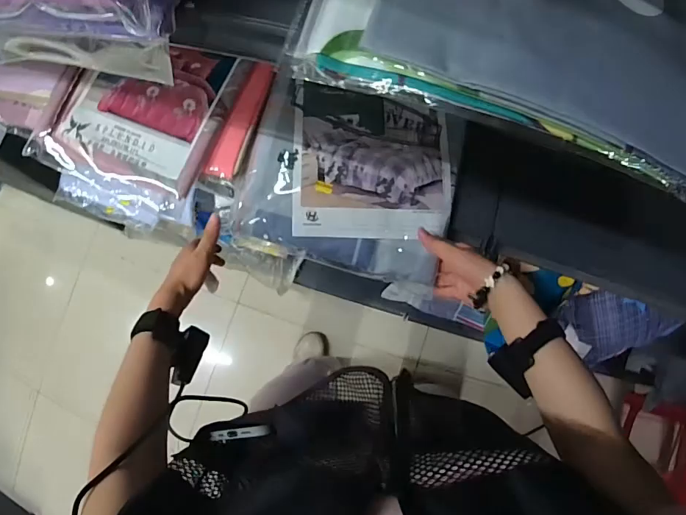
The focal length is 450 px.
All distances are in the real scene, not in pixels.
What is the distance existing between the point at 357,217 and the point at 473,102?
0.325m

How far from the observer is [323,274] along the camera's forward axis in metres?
1.190

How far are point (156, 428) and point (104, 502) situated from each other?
104 millimetres

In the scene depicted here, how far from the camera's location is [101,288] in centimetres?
125.0

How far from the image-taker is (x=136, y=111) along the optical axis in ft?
1.732

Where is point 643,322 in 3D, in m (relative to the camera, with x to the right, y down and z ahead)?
(0.582, 0.136, 0.725)

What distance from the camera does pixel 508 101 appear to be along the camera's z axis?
23.7 cm

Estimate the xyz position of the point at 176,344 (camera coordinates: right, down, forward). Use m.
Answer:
(-0.176, 0.097, 0.461)

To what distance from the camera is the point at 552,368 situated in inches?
15.93

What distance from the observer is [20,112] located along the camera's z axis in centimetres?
59.4

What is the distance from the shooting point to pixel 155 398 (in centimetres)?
38.3

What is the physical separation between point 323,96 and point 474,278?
29.8 cm

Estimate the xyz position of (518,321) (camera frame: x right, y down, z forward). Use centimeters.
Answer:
(18.3, 6.8, 44.2)

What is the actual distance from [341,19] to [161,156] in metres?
0.363

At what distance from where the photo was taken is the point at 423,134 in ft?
1.879

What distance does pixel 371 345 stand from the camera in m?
1.290

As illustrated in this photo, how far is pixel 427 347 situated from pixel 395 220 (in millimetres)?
846

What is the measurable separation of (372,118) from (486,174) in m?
0.172
